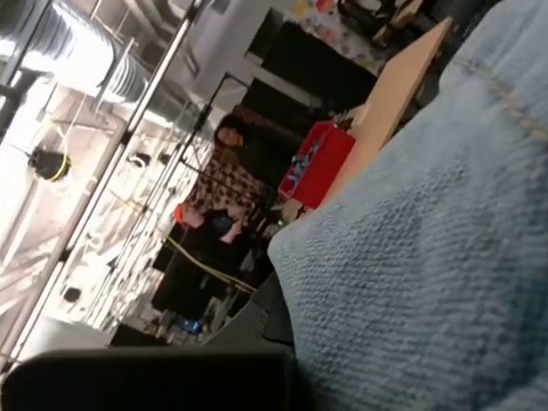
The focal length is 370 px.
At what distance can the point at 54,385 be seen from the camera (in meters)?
0.036

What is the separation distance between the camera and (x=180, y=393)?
0.036 meters

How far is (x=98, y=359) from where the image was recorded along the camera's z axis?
0.035 metres

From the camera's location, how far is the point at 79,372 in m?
0.036

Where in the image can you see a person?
[259, 146]

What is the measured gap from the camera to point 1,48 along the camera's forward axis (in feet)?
5.612

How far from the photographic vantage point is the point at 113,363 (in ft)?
0.116
